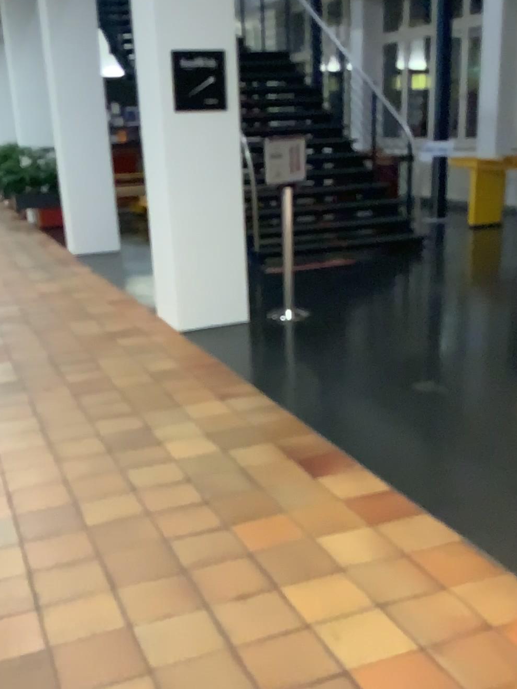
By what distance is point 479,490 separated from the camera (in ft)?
11.0

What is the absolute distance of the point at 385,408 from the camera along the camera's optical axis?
4366 mm

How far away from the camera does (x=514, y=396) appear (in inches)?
175

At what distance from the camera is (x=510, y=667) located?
2.24 m

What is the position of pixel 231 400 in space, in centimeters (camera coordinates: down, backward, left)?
(32, -459, 15)

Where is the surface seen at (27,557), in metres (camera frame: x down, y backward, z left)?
(0.79, -2.98, 0.85)

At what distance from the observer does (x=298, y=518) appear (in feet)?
10.5

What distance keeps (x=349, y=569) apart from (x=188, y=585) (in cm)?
56

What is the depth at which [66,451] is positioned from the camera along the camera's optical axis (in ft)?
13.0

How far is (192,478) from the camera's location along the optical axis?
361 centimetres

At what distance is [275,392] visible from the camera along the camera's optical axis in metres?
4.73

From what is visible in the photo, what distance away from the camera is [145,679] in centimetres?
227

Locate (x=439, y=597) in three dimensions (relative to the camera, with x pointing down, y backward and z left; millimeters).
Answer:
(815, -2604, -586)
